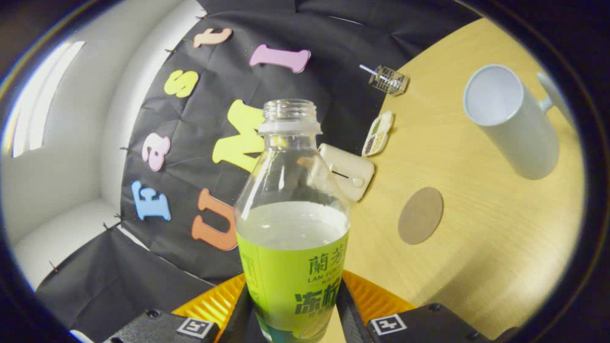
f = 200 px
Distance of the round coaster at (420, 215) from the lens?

roughly 278 millimetres

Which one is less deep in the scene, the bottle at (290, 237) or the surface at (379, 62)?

the bottle at (290, 237)

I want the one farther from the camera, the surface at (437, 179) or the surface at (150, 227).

the surface at (150, 227)

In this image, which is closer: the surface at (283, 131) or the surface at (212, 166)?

the surface at (283, 131)

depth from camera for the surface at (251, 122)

roughly 832 millimetres

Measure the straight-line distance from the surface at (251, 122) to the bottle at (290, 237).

roughly 834 millimetres

